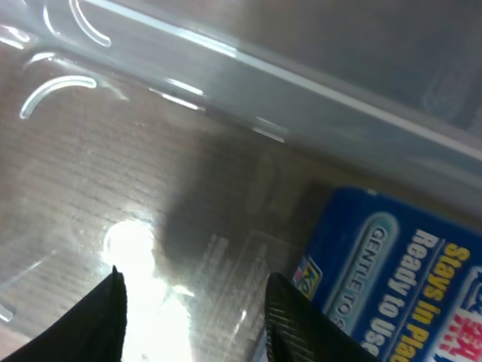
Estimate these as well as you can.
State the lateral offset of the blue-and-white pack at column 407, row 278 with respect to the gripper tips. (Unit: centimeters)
Right: 5.3 cm
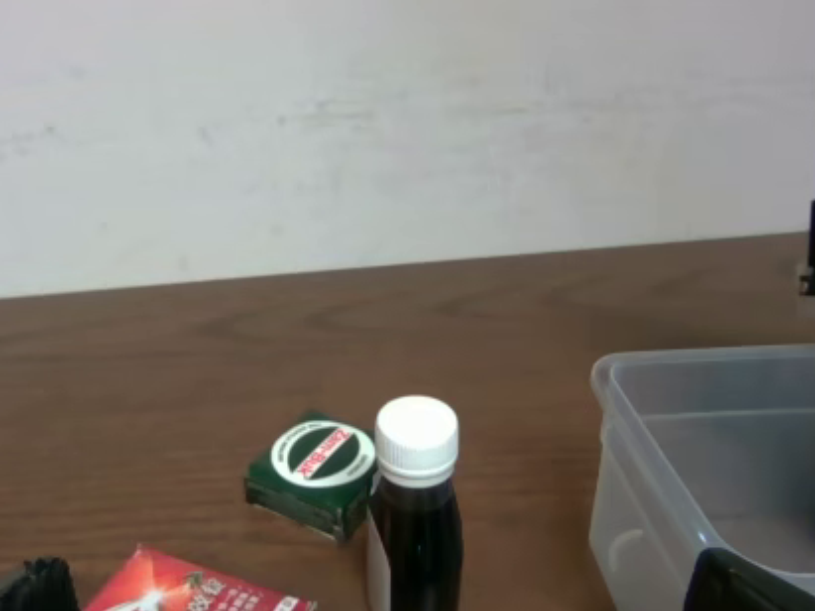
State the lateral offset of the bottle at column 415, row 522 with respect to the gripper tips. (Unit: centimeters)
Right: 1.9 cm
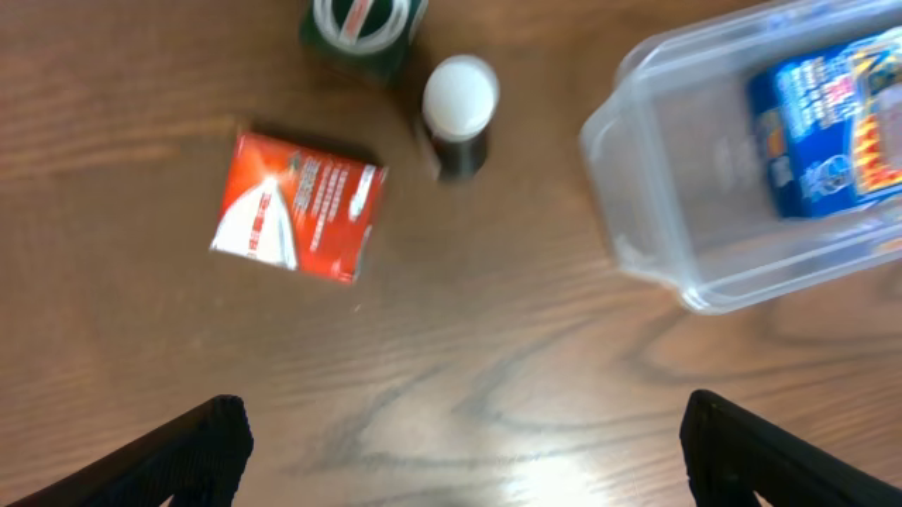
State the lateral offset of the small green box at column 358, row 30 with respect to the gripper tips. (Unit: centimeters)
Left: 5.7 cm
